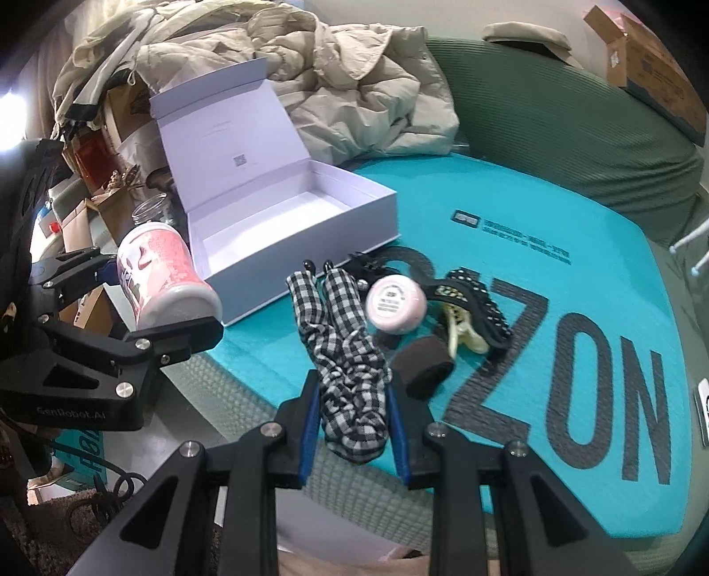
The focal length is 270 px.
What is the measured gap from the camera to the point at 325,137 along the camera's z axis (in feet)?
1.471

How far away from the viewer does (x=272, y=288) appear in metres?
0.260

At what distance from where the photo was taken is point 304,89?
44.7 centimetres

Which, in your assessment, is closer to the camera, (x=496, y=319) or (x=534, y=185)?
(x=496, y=319)

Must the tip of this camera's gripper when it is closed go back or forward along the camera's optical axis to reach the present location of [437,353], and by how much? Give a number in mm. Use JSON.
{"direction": "forward", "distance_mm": 52}

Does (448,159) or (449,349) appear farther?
(448,159)

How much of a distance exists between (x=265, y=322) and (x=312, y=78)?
551mm

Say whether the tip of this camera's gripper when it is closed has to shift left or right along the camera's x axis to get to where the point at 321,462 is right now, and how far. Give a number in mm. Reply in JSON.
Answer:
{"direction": "left", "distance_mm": 25}

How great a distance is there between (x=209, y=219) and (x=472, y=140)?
0.600 meters

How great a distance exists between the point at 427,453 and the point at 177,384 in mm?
356

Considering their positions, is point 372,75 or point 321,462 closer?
point 321,462

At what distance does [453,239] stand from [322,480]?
30.4 centimetres

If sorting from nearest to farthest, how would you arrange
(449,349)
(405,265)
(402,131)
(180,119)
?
(449,349) < (405,265) < (180,119) < (402,131)

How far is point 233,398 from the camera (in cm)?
22.4

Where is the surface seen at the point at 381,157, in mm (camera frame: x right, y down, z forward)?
(65, -332, 539)

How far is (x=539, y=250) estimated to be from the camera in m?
0.301

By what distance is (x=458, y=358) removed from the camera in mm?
216

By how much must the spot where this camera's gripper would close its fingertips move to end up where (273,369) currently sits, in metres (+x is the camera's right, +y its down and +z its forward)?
(-0.068, 0.016, 0.092)

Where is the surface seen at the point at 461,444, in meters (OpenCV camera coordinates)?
(0.031, 0.039, 0.066)

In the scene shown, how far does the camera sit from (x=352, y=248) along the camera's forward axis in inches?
11.32

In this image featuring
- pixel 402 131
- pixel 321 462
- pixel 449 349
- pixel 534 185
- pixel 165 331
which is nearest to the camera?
pixel 165 331

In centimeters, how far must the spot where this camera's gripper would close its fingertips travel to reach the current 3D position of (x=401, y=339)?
11.5

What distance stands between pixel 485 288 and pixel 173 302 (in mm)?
246

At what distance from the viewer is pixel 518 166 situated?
0.496 m

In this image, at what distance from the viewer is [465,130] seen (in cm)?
51.7

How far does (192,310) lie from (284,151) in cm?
38.2

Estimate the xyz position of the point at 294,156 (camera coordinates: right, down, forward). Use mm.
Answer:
(-96, -252, 400)
